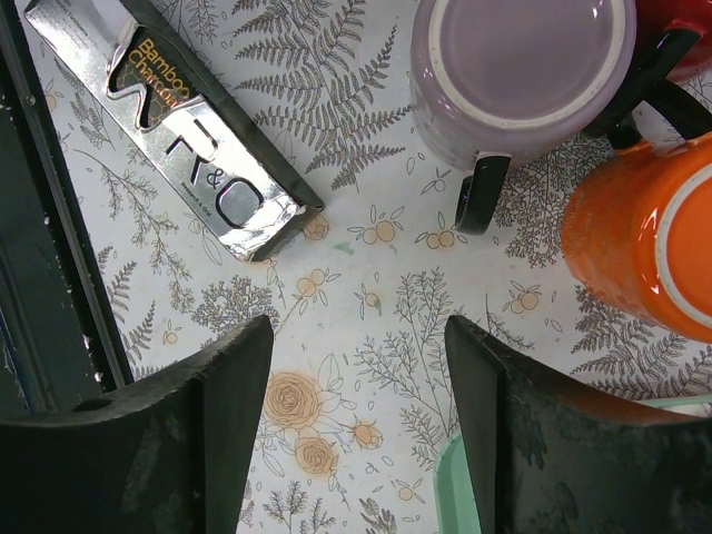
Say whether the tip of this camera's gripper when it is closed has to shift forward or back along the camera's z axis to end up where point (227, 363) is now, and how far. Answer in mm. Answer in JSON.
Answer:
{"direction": "back", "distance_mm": 46}

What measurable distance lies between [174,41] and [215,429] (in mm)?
240

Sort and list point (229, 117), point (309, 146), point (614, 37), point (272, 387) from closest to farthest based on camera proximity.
point (614, 37)
point (229, 117)
point (309, 146)
point (272, 387)

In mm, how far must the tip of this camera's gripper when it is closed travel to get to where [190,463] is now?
75

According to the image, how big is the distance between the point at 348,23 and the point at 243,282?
16.8 centimetres

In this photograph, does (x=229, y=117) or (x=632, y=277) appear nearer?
(x=632, y=277)

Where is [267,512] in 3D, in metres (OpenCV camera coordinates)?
(-0.065, 0.169, 0.303)

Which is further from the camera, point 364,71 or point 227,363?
point 364,71

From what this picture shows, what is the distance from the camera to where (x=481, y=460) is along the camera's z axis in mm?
108

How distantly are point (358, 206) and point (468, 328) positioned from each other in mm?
152

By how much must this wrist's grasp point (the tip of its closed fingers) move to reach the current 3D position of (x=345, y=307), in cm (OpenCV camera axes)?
(-0.8, 0.3, 12.5)

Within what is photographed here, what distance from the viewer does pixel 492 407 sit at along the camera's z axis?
0.10 meters

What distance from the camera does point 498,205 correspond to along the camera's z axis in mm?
253

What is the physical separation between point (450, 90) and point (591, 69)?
52 mm

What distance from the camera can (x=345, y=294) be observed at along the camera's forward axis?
0.27 meters

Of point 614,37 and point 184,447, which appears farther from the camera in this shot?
point 614,37

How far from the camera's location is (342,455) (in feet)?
0.95

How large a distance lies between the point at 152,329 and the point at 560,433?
288 mm

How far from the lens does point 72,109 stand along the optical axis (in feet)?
0.93

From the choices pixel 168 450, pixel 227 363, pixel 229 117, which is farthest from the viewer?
pixel 229 117

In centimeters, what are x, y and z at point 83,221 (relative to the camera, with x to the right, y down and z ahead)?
(-18.8, -3.4, 29.3)

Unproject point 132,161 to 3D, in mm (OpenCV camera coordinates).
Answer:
(-148, -71, 281)

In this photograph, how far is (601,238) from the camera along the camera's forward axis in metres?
0.20

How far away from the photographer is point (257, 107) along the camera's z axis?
265 mm

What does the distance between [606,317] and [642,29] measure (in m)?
0.15

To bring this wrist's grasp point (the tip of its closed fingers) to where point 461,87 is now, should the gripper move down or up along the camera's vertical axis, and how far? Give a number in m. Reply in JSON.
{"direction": "up", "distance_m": 0.091}

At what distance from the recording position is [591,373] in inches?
10.17
